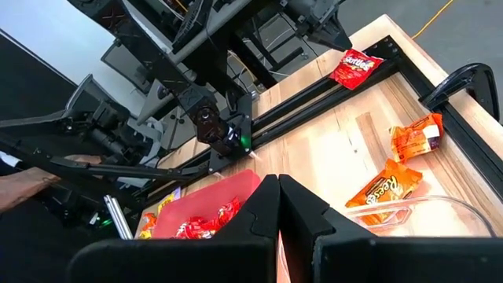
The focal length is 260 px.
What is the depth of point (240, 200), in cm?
48.8
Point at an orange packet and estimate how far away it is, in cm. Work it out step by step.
Pixel: (416, 137)
Edges: (413, 124), (423, 153)
Apparent span = √((423 − 413)² + (153 − 124)²) = 31 px
Real span ≈ 4.0 cm
Distance from the camera = focal length × real span / apparent span = 260 × 4.0 / 31 = 33.5 cm
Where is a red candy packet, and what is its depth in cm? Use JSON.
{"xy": [357, 66], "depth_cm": 45.3}
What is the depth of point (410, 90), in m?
0.389
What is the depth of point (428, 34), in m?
1.551
